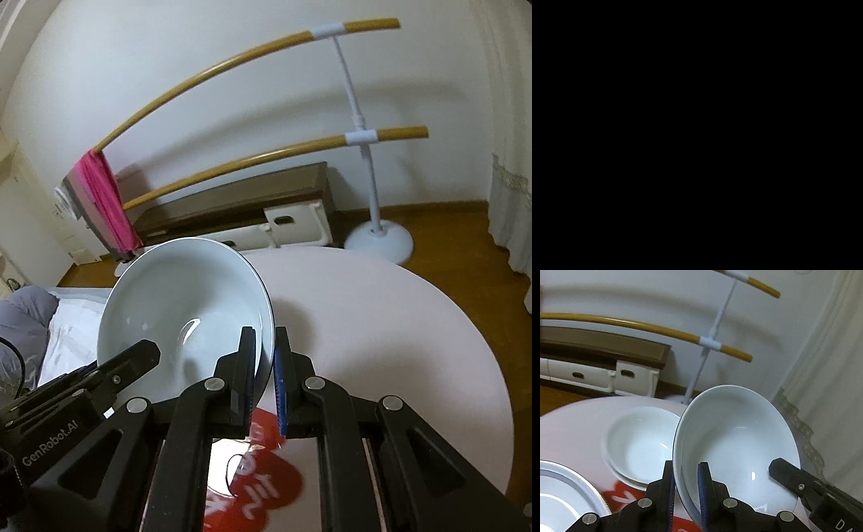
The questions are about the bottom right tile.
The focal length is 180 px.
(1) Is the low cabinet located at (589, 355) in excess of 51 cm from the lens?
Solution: yep
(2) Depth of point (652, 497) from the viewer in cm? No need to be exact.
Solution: approx. 8 cm
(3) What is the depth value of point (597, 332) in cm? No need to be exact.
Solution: approx. 120 cm
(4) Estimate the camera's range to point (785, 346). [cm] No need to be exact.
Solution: approx. 124 cm
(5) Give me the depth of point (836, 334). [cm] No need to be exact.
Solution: approx. 104 cm
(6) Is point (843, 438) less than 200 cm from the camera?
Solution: yep
